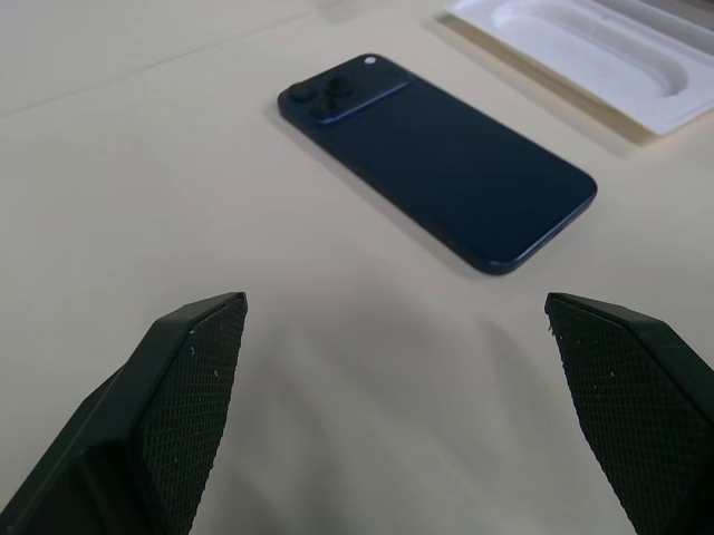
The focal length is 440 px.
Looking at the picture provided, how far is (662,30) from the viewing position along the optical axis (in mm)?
262

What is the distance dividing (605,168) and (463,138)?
0.065 metres

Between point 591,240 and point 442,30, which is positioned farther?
point 442,30

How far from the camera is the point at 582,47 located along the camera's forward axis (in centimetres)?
25.5

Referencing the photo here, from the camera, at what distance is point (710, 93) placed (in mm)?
227

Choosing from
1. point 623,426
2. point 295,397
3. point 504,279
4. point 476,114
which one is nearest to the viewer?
point 623,426

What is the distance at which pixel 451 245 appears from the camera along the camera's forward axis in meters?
0.171

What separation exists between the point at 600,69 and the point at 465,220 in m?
0.147

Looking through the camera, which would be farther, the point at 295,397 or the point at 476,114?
the point at 476,114

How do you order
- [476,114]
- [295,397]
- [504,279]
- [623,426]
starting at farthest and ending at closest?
[476,114] > [504,279] > [295,397] > [623,426]

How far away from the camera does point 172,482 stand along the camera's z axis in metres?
0.064

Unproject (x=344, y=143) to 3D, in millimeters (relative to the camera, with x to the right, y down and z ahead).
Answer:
(-5, -58, 203)

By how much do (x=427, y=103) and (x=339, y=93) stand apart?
0.045 metres

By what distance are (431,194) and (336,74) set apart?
0.099 meters

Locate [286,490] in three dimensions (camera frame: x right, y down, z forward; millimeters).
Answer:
(-18, 57, 112)

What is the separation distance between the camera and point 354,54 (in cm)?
25.4

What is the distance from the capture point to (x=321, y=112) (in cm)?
21.5

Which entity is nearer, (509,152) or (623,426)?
(623,426)

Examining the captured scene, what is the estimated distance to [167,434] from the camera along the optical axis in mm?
63

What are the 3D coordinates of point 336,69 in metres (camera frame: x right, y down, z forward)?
(-0.011, -0.108, 0.237)

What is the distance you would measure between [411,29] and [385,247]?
17.2 centimetres

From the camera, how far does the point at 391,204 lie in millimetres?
186
